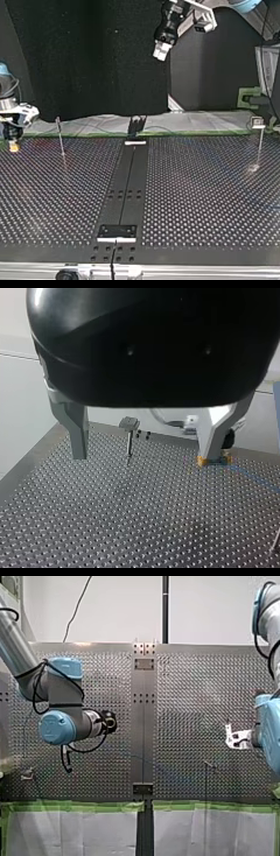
(1) Going by depth from the camera, is the spot at <140, 500> the nearer one relative to the clip post at <128, 437>?
(A) Yes
(B) No
Solution: A
(2) Depth-wise, the spot at <123, 532> or the spot at <133, 459>: which comes first?
(A) the spot at <123, 532>
(B) the spot at <133, 459>
Solution: A
(3) From this vantage point, how far off is the spot at <176, 534>?
(A) 124.2 centimeters
(B) 69.7 centimeters
Solution: B
(4) What's the camera depth reading for the spot at <194, 498>?
(A) 137.1 centimeters
(B) 80.8 centimeters
Solution: B
(5) What distance is the spot at <193, 491> from the camera at?
(A) 166.4 centimeters
(B) 332.6 centimeters
(C) 83.2 centimeters
Solution: C
(6) How far does the spot at <20, 437> lie from the point of view of this shot?
(A) 671.2 centimeters
(B) 175.8 centimeters
(C) 343.5 centimeters
(D) 90.0 centimeters
Solution: B
